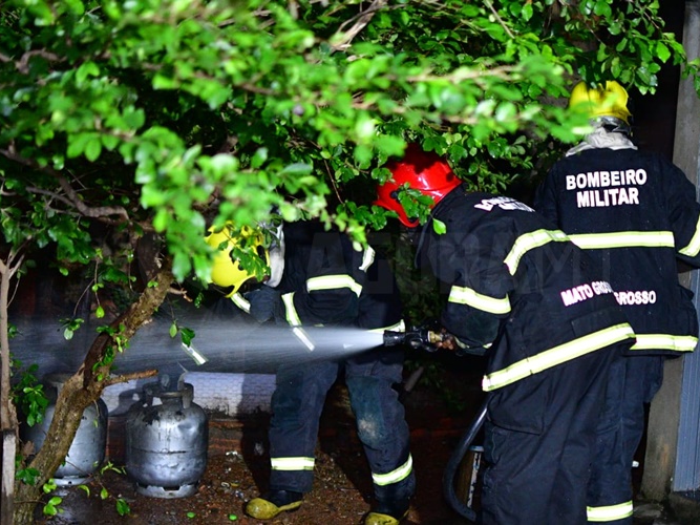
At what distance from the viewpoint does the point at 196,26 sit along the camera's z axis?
192cm

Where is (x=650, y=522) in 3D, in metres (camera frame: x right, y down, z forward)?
(1.55, 1.34, 4.92)

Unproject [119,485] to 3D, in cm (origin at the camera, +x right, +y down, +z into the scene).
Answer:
(-135, 130, 567)

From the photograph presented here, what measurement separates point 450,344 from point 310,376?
1.25m

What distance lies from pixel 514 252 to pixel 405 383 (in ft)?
11.3

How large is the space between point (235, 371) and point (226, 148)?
14.3ft

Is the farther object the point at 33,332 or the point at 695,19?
the point at 33,332

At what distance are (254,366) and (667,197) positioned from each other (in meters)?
3.79

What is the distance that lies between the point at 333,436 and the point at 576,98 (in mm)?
3409

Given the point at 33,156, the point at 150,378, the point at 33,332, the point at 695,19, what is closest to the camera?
the point at 33,156

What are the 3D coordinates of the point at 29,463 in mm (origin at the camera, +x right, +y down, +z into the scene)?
(-1402, 881, 4266)

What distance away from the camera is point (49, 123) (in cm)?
205

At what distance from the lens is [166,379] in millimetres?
5379

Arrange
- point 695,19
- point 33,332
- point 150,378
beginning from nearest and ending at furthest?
point 695,19 → point 150,378 → point 33,332

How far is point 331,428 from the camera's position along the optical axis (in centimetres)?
704

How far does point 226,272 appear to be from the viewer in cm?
432

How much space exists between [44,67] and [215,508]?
12.1ft

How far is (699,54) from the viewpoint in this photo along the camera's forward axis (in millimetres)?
5045

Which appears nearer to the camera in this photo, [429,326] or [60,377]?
[429,326]

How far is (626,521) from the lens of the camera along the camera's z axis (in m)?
4.23

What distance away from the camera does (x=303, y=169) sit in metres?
2.06

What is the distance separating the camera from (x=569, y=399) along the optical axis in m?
3.90

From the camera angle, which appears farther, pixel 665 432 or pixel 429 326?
pixel 665 432
